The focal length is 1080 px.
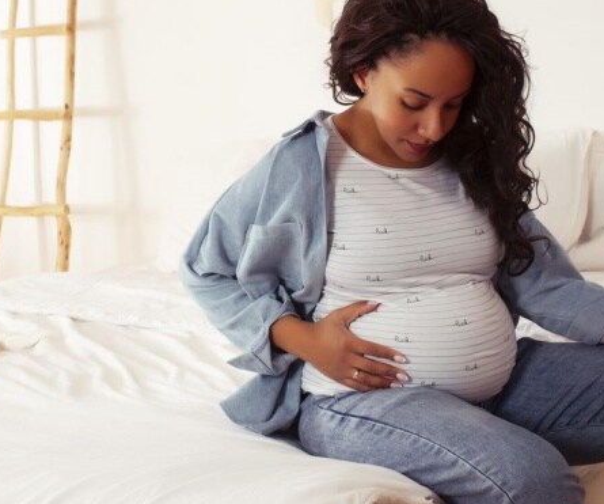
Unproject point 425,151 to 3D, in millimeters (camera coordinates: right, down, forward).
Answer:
(155, -126, 1350)

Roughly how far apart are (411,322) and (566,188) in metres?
1.16

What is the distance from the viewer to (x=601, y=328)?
4.40 ft

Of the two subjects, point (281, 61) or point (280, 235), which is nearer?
point (280, 235)

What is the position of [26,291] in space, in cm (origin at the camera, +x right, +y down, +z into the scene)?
(-61, 9, 242)

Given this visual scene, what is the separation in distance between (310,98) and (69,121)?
862 millimetres

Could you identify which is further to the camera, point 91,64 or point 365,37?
point 91,64

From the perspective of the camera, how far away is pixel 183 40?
10.8 feet

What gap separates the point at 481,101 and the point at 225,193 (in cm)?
34

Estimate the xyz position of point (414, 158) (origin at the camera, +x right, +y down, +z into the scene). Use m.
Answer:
(0.14, -0.12, 1.36)

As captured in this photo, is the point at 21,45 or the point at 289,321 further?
the point at 21,45

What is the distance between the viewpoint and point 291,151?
1350 millimetres

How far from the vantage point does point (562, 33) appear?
101 inches

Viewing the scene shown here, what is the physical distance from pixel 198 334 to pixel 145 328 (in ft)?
0.45

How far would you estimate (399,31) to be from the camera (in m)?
1.29

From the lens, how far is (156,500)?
111 centimetres

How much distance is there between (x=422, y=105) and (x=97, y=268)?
2487 millimetres

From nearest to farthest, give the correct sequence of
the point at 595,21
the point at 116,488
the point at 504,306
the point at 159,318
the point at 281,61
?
the point at 116,488 < the point at 504,306 < the point at 159,318 < the point at 595,21 < the point at 281,61

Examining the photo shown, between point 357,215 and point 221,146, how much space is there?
1883 millimetres

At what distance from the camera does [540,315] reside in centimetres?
141

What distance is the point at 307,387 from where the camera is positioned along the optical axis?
132 cm

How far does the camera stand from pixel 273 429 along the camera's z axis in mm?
1351

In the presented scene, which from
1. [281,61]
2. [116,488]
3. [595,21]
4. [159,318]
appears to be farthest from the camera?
[281,61]
